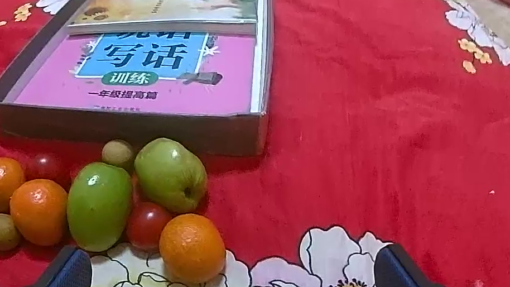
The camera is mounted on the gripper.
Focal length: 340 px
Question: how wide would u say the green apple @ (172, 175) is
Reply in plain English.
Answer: Edge to edge, the green apple @ (172, 175) spans 4.8 cm.

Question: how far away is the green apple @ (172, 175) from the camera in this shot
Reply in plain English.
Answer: Measured from the camera, the green apple @ (172, 175) is 19.6 cm away.

